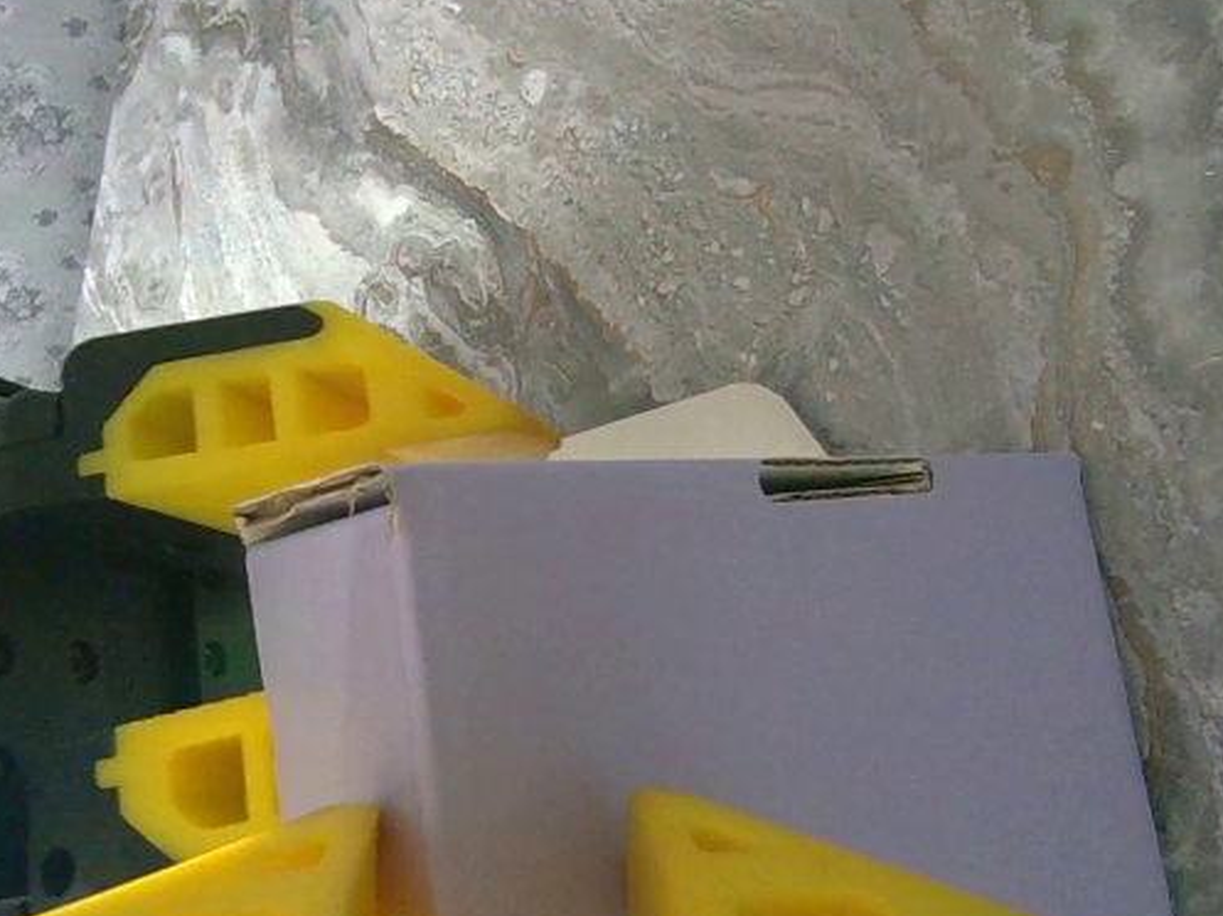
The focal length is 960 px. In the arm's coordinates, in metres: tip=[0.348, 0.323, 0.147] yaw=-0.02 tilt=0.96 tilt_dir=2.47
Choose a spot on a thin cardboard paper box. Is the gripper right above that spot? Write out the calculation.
Thin cardboard paper box: at (510, 646)
Going straight down, the gripper lands at: (511, 845)
Gap right in the picture ≈ 0.005 m
Gap up in the picture ≈ 0.019 m
Picture right, in the arm's axes = (cos(yaw), sin(yaw)) = (cos(-0.02), sin(-0.02)) = (1.000, -0.020)
Picture up, in the arm's axes = (-sin(yaw), cos(yaw)) = (0.020, 1.000)
Move = gap right × picture right + gap up × picture up = 0.005 × (1.000, -0.020) + 0.019 × (0.020, 1.000) = (0.005, 0.019) m
Target = tip + move = (0.348, 0.323) + (0.005, 0.019) = (0.353, 0.342) m
Distance to move = √(0.005² + 0.019²) = 0.01965 m
Lined up (within 0.02 m)? 0.01965 < 0.02, so yes
